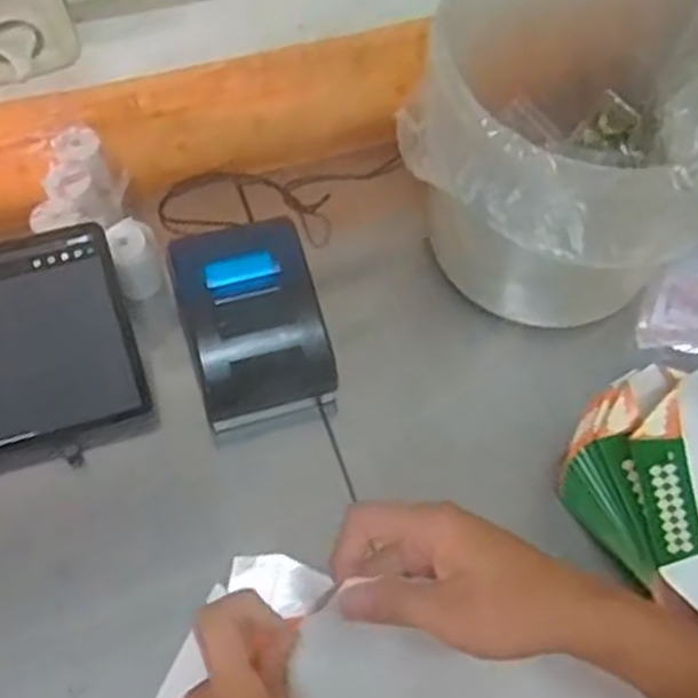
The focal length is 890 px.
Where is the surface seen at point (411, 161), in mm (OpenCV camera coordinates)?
(53, -159, 743)

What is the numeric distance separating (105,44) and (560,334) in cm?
47.2

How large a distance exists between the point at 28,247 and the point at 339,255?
305 mm

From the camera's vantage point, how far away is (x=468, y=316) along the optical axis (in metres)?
0.861

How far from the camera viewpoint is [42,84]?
737mm

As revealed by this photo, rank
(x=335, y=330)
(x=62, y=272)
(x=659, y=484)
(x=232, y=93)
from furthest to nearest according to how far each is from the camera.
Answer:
(x=335, y=330)
(x=232, y=93)
(x=62, y=272)
(x=659, y=484)

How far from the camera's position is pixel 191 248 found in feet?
2.399

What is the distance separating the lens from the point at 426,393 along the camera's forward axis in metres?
0.896

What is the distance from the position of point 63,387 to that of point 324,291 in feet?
0.934

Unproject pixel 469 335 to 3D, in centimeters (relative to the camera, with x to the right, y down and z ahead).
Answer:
(12.0, -1.4, 87.1)

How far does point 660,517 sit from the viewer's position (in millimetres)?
622

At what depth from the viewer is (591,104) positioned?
0.800 m

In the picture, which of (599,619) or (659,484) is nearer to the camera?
(599,619)

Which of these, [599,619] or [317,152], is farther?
[317,152]

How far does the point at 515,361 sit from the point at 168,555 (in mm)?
366

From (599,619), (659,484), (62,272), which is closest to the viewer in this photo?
(599,619)

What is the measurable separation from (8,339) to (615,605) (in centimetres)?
50.0

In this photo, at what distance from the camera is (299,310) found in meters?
0.727

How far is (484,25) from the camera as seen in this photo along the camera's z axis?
77.7cm

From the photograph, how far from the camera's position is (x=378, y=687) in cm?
54.5

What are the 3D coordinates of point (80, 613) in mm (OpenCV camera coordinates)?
(-215, 212, 724)

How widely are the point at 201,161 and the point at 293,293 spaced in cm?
22.7
